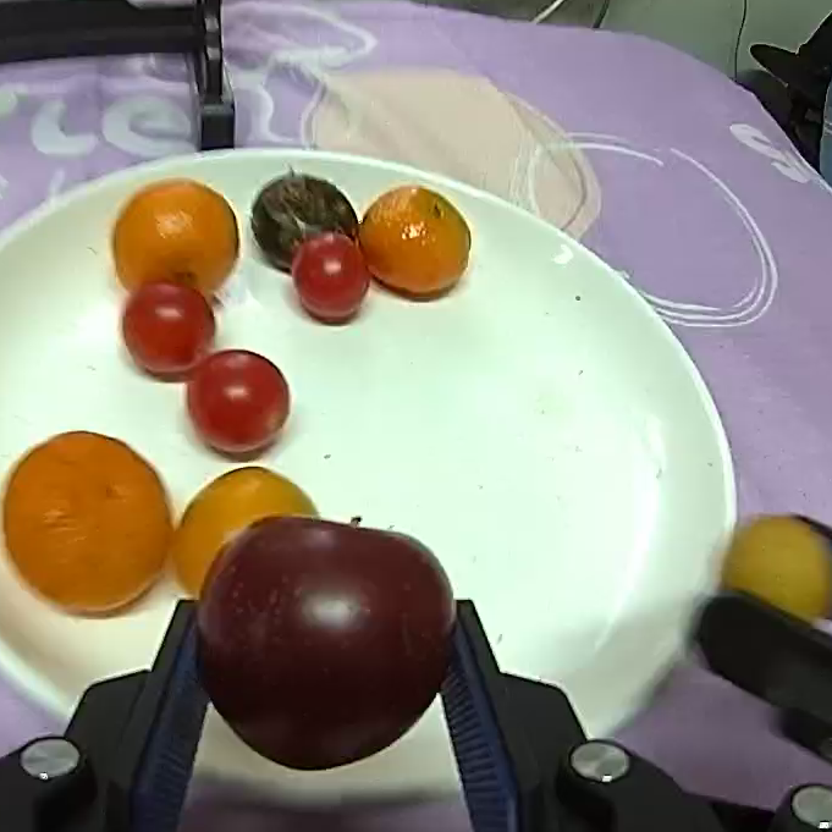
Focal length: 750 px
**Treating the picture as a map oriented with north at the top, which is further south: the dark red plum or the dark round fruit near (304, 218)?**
the dark red plum

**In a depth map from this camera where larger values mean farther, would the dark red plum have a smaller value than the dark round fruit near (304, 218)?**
yes

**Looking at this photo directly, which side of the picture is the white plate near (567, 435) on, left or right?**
right

